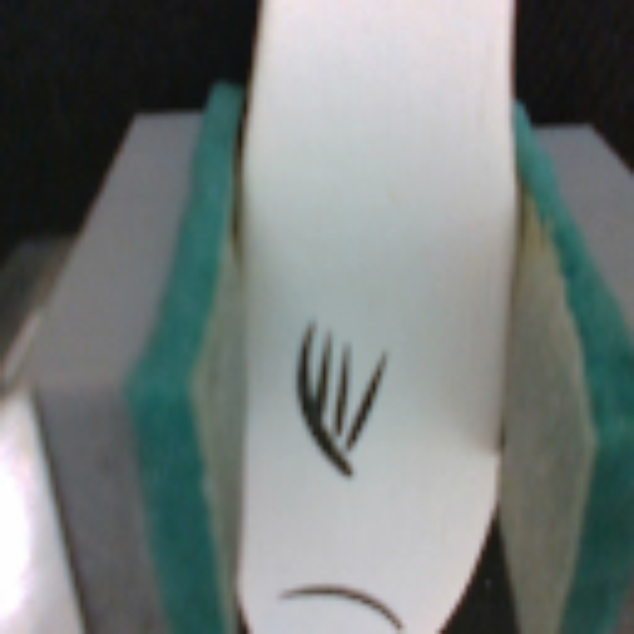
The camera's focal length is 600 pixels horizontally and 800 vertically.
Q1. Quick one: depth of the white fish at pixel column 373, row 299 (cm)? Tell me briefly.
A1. Its depth is about 6.7 cm.

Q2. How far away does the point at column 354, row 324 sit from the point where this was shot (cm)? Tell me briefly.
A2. Maybe 6.8 cm.

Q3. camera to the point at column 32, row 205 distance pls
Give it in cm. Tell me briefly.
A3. Depth: 7.4 cm.

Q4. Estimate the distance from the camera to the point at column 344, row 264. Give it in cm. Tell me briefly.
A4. Roughly 6.5 cm from the viewpoint.

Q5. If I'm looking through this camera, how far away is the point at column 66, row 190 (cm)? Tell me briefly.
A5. Around 7.4 cm.

